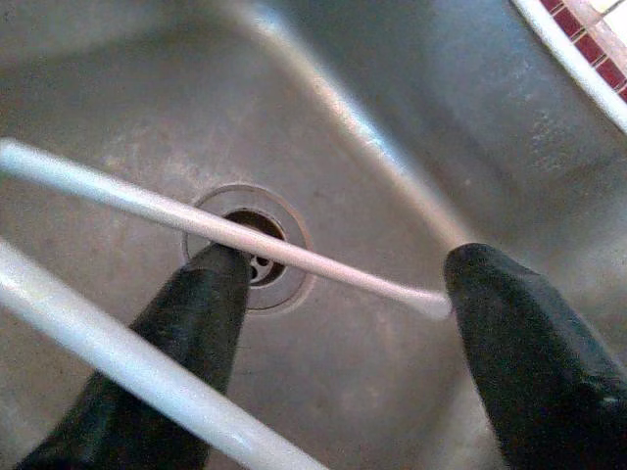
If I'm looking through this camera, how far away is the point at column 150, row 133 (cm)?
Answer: 24cm
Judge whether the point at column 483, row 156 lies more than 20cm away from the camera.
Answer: yes
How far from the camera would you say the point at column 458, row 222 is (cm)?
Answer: 31cm
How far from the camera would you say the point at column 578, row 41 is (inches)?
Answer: 8in
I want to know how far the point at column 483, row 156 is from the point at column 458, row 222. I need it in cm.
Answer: 6cm
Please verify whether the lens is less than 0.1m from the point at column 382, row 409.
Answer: no
